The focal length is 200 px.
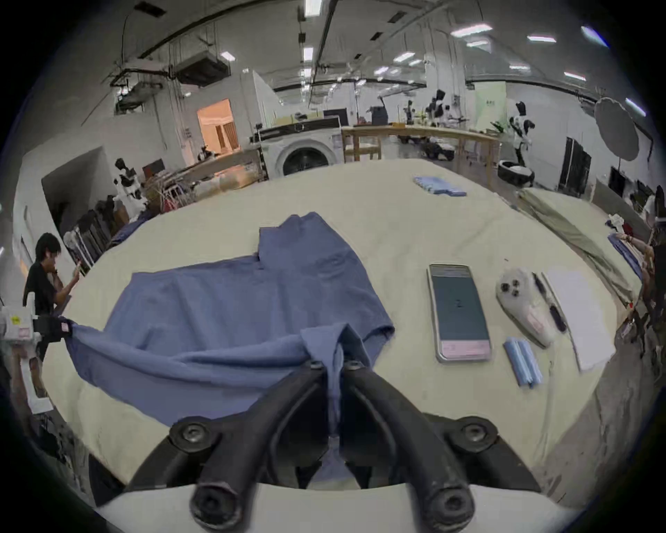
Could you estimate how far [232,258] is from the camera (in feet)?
1.303

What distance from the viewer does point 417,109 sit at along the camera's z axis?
4.574 m

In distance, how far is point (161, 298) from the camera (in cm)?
32.1

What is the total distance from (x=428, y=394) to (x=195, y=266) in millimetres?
499

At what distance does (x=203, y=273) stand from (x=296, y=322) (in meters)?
0.254

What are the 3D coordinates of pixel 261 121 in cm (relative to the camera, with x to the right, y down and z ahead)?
(-212.7, -429.8, 458.5)

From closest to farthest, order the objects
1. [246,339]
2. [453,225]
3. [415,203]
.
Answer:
1. [246,339]
2. [453,225]
3. [415,203]

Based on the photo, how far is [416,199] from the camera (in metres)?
0.516

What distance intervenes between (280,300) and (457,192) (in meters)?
0.612

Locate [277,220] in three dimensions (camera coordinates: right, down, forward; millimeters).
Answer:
(-149, -123, 508)

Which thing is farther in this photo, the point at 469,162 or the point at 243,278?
the point at 469,162

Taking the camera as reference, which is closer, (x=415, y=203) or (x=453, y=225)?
(x=453, y=225)

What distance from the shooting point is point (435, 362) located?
19.7 cm

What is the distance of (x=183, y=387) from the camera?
14.7 centimetres

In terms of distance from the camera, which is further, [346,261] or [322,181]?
[322,181]

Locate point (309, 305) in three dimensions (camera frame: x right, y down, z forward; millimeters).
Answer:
(-34, 57, 280)

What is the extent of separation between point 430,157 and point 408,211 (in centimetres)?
404.5

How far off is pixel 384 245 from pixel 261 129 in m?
1.366

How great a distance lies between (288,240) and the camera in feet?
1.332

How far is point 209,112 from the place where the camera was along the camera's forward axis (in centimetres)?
400.6

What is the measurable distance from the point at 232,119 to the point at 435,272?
22.494ft

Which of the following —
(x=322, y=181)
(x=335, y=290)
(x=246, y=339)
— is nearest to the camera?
(x=246, y=339)

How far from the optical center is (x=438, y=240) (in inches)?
14.29
